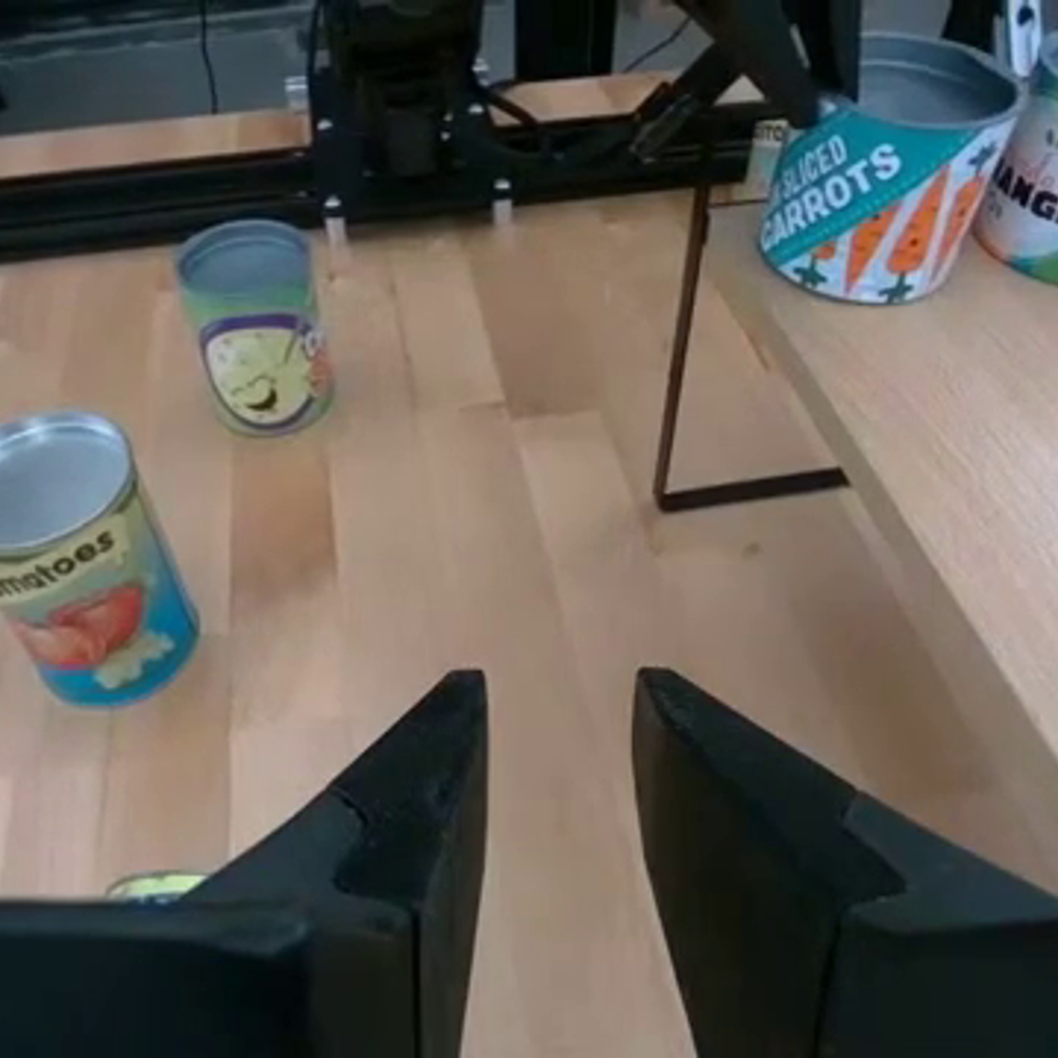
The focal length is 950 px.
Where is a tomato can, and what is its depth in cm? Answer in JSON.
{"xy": [80, 559], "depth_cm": 32.7}
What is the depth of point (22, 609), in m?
0.334
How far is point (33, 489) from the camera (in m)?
0.327
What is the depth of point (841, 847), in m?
0.065
